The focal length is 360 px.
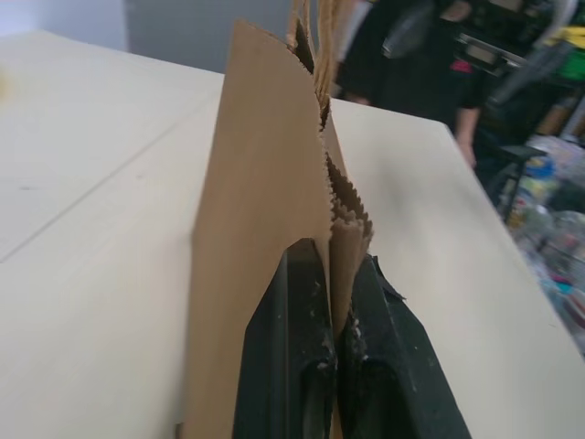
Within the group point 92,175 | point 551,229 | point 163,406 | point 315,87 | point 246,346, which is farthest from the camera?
point 551,229

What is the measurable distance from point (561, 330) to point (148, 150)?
0.401 meters

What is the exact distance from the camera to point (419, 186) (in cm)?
42.4

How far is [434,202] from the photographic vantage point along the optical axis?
15.74 inches

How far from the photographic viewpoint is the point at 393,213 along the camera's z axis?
1.200 ft

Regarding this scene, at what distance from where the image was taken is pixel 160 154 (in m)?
0.365

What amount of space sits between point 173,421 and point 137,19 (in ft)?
2.981

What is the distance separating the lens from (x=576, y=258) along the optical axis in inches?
41.98

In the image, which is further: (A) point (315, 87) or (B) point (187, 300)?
(B) point (187, 300)

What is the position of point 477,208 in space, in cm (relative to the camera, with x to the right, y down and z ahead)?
(21.2, -1.5, 41.1)

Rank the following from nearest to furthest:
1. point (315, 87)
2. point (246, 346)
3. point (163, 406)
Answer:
point (246, 346) < point (315, 87) < point (163, 406)

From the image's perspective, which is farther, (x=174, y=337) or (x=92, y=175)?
(x=92, y=175)

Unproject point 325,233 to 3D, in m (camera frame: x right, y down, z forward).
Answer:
(0.007, 0.003, 0.075)

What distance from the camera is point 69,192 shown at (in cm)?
29.0

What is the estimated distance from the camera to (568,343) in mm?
270

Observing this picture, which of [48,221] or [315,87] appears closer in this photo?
[315,87]

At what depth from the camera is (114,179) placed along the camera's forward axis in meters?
0.316

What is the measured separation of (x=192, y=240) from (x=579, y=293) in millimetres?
1227

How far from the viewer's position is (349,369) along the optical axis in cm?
6.1

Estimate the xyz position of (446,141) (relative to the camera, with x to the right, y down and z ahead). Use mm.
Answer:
(249, -130, 580)

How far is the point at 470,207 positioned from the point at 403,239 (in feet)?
0.423

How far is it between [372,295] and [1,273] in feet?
0.810

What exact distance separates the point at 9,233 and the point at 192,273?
0.130 metres
